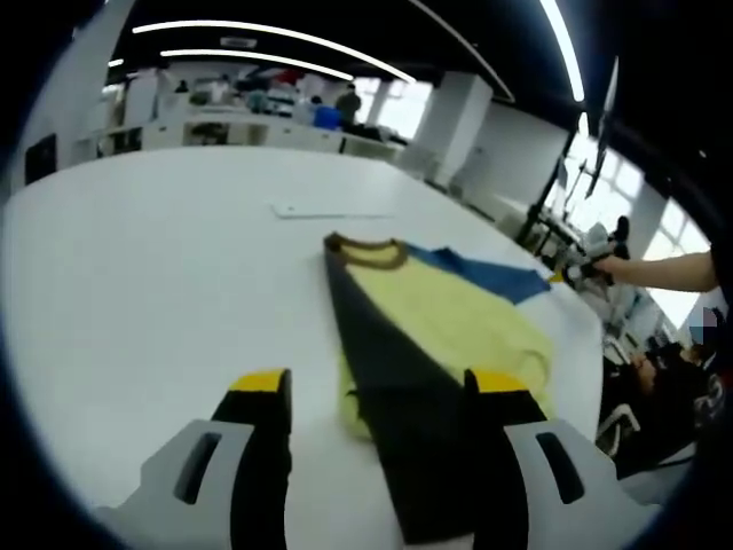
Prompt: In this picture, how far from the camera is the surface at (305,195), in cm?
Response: 47.2

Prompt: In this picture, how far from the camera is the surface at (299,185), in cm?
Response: 51.4

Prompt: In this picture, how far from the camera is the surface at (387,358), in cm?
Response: 19.2

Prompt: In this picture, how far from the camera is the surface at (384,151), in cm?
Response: 259.9

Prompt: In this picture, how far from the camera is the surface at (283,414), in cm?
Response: 7.5

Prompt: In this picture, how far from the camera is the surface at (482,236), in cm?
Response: 65.3

